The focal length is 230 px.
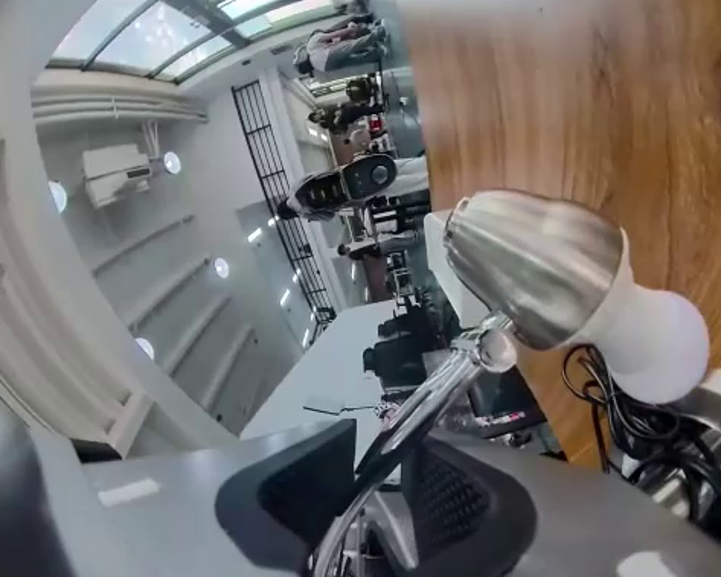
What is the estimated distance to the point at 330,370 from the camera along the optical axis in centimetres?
389.4

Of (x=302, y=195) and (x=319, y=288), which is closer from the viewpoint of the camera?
(x=302, y=195)

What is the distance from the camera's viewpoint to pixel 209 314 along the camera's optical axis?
6.01m

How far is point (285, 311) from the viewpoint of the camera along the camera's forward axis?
317.94 inches

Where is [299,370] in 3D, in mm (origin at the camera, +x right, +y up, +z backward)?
(-1203, -1573, -4261)

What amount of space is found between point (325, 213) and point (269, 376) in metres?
7.38

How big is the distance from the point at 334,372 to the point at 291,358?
552.2 cm

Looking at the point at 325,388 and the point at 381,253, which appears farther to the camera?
the point at 381,253

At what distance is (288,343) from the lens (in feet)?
27.62

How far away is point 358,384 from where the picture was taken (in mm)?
3305

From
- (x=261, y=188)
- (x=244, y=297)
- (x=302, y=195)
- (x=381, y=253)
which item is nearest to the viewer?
(x=302, y=195)

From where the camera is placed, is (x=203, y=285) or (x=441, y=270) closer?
(x=441, y=270)

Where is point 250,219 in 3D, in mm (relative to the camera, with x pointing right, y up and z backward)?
(-3391, 2135, -6815)

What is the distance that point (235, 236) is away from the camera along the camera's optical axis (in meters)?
6.53

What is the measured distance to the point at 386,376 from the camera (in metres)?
2.55

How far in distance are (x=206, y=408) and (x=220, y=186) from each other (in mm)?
5870

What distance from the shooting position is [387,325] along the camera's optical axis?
4371mm

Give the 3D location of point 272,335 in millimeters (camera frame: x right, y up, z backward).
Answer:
(-3241, -1677, -8115)

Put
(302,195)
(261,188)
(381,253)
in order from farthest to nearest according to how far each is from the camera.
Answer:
(261,188) → (381,253) → (302,195)

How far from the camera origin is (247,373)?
668.3 centimetres

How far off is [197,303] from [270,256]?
2669 mm

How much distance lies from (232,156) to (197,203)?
168.8cm

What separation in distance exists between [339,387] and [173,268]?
534.9 cm
